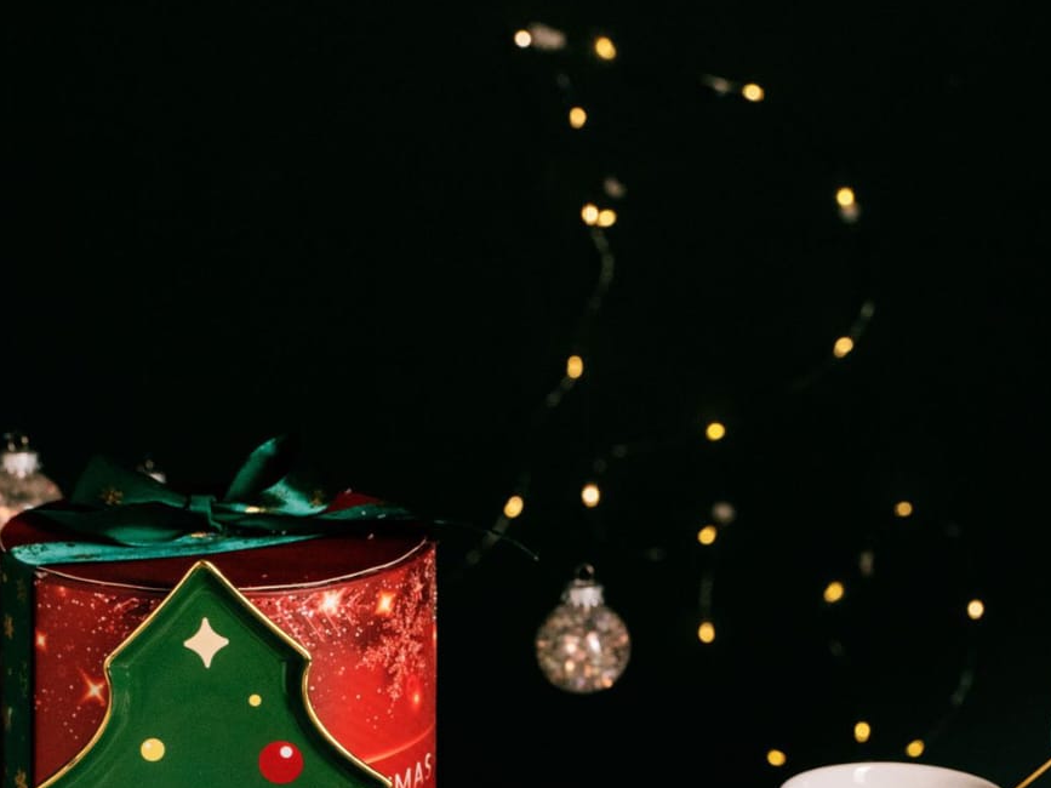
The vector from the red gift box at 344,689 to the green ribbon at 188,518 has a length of 0.09 metres.
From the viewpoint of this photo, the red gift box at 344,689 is 1.42 metres away.
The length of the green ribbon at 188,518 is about 0.15 metres.
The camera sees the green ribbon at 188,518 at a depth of 1.45 metres.
